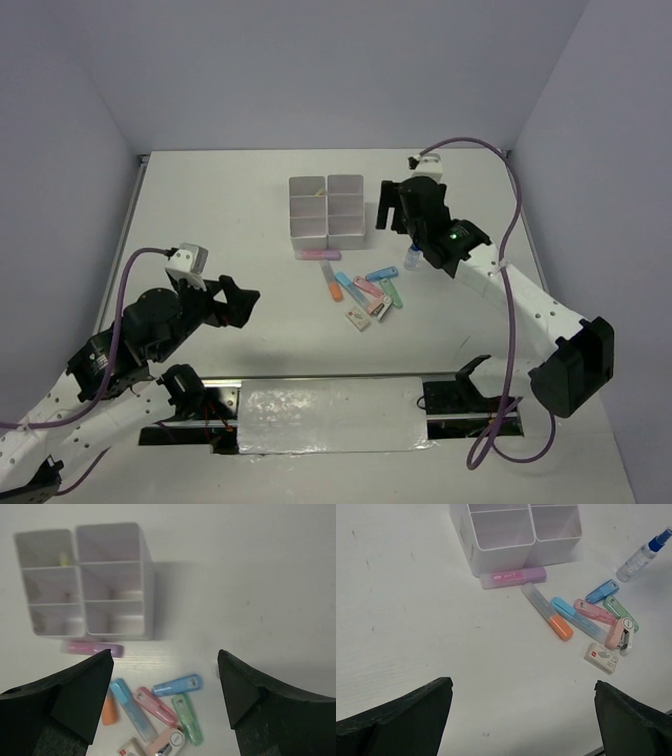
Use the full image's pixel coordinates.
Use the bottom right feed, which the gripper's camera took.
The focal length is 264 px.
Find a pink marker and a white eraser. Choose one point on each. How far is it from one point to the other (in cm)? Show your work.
Pink marker: pixel (512, 577), depth ~ 44.0 cm
White eraser: pixel (603, 658), depth ~ 44.6 cm
Gap across the image ~ 20.3 cm
Depth gap = 44.6 - 44.0 = 0.6 cm
Straight-line distance = sqrt(gap across the image**2 + depth gap**2) = sqrt(20.3**2 + 0.6**2) = 20.3 cm
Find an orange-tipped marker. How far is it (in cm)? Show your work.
Pixel: (549, 614)
Opposite edges: (524, 584), (570, 638)
Apparent size = sqrt((570 - 524)**2 + (638 - 584)**2) = 71 px
True size ~ 11.9 cm
Depth = focal length * true size / apparent size = 264 * 11.9 / 71 = 44.2 cm
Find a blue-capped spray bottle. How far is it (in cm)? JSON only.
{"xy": [644, 554], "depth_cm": 47.2}
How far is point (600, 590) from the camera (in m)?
0.497
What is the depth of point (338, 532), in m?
0.384
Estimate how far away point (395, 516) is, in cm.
42.2
